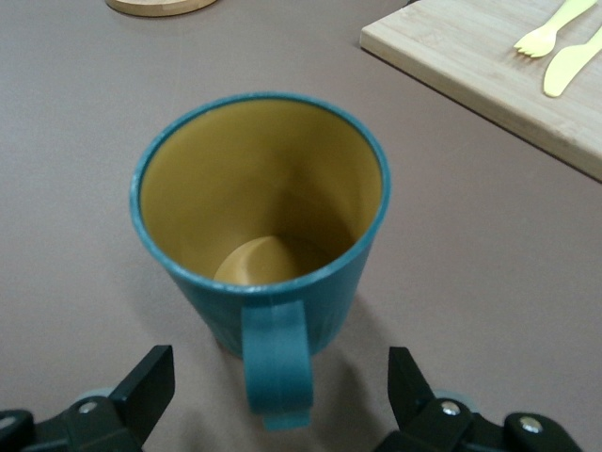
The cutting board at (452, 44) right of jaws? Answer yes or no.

yes

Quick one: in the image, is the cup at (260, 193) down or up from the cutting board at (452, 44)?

down

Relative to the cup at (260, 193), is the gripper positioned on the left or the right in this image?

right

